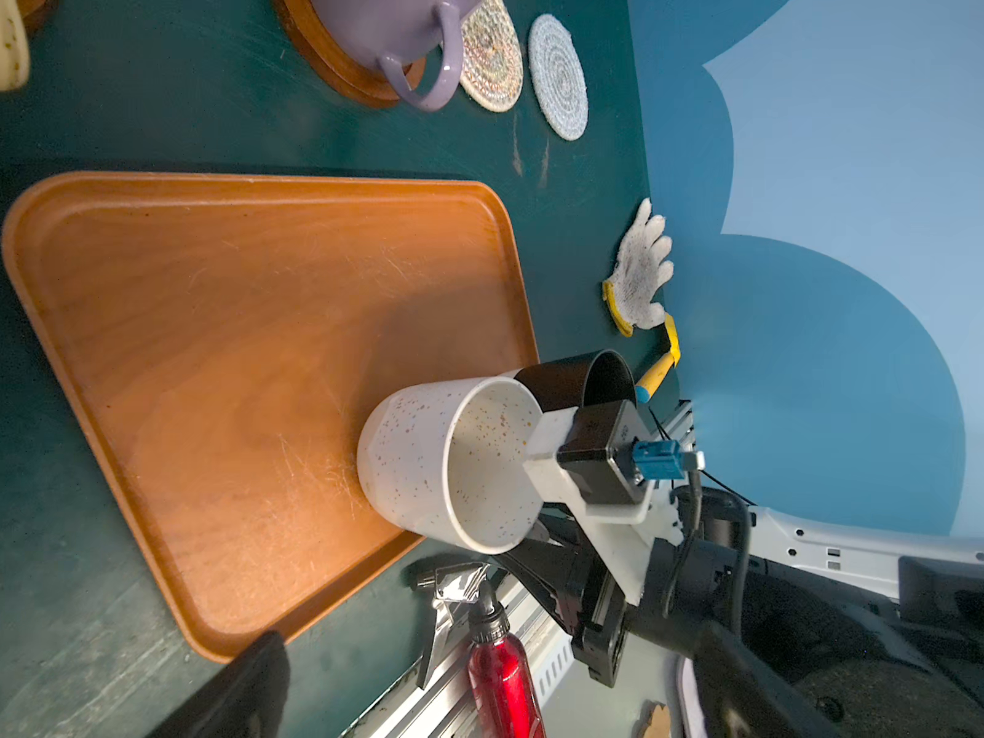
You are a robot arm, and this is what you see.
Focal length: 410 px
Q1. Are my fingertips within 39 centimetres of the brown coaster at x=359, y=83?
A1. yes

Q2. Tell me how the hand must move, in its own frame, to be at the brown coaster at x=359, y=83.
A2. 7.7 centimetres to the left, then 14.0 centimetres up, then 25.4 centimetres forward

